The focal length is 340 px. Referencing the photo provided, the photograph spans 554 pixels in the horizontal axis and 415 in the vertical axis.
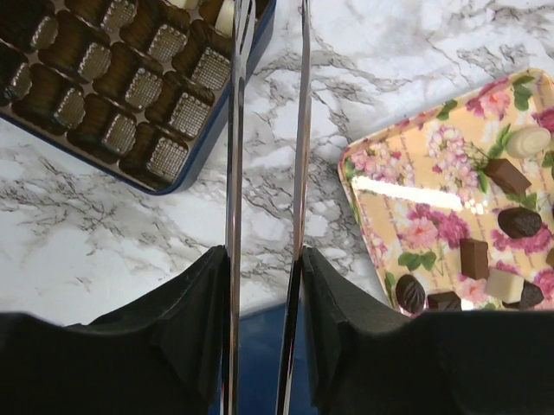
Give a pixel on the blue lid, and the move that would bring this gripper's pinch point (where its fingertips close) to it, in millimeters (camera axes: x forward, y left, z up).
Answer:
(257, 363), offset (179, 15, -129)

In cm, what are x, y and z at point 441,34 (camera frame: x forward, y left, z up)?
(31.0, -14.9, 16.4)

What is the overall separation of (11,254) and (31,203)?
51 mm

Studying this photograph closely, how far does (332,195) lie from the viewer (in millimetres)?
318

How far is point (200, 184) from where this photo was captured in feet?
1.01

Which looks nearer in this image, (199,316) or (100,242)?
(199,316)

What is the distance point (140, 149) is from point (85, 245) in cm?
10.9

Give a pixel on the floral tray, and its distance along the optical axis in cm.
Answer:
(415, 199), 31.9 cm

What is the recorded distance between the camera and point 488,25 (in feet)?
1.02

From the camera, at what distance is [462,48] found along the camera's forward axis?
312 mm

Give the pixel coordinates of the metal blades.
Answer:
(299, 130)

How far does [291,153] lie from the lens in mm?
312

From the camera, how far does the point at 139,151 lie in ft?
0.92

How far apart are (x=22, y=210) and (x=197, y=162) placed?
0.17m

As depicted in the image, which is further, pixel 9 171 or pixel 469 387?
pixel 9 171

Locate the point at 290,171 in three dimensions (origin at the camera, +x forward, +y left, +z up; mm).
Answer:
(313, -10, 37)

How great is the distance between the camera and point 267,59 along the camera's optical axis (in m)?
0.30

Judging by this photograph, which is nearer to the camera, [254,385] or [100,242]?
[100,242]

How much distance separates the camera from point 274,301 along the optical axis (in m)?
0.32

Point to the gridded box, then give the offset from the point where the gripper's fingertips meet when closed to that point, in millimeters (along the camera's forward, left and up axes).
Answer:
(130, 95), offset (142, 123, 119)

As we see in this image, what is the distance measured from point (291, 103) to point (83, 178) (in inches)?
7.82
